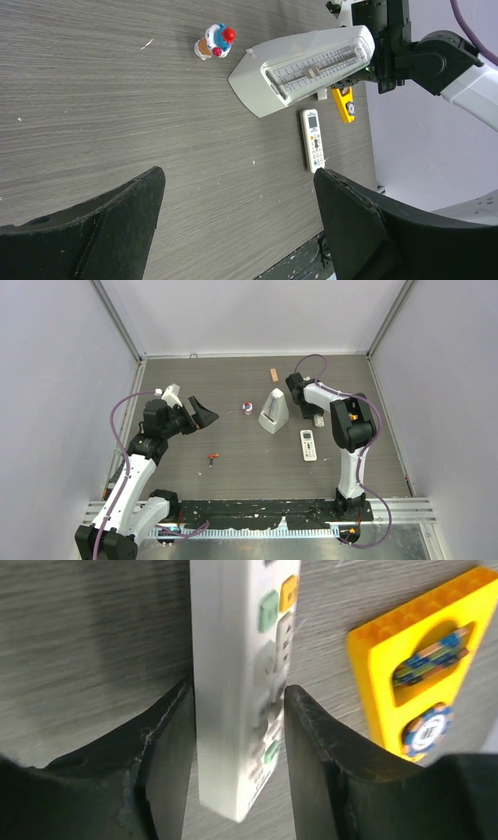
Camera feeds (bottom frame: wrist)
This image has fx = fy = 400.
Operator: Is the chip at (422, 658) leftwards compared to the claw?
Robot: No
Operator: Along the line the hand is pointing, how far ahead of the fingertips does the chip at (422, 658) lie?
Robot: Approx. 39 millimetres.
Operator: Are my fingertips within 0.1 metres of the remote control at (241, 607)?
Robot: Yes
